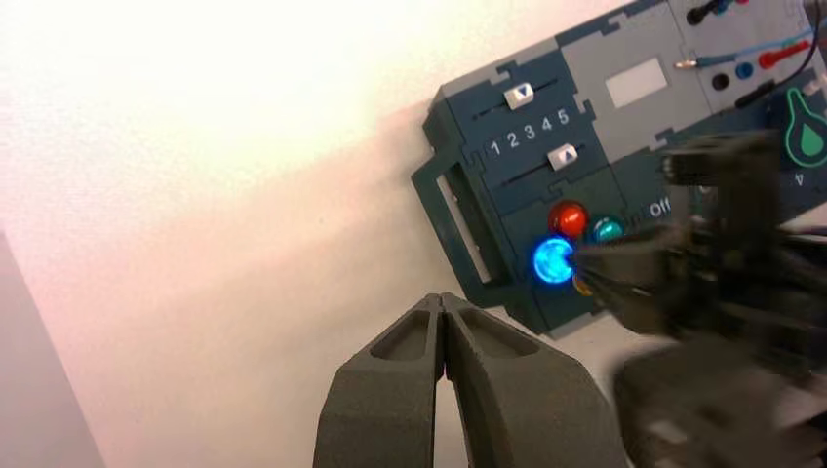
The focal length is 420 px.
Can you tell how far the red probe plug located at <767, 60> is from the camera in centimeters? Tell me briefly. Approximately 34.1 cm.
